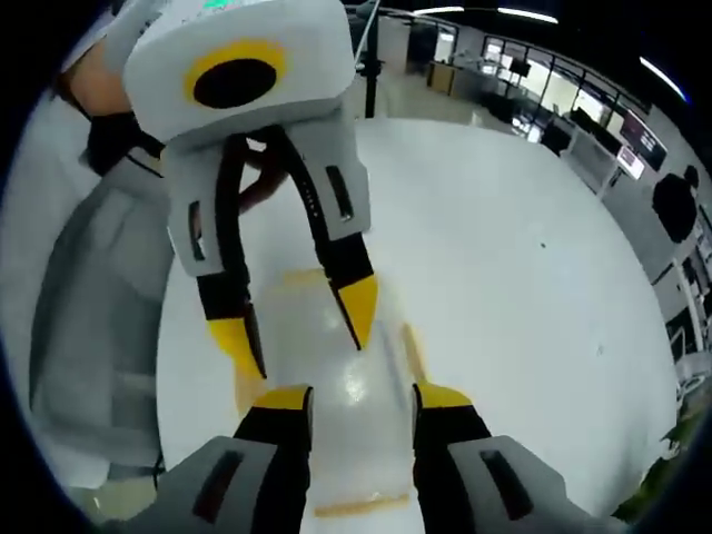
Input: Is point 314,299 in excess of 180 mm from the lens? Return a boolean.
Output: true
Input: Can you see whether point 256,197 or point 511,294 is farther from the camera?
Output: point 511,294
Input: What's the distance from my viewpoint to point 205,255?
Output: 91 mm
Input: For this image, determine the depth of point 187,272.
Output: 90 mm
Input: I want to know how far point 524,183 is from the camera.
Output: 433 mm
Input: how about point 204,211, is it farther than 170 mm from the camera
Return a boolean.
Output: false
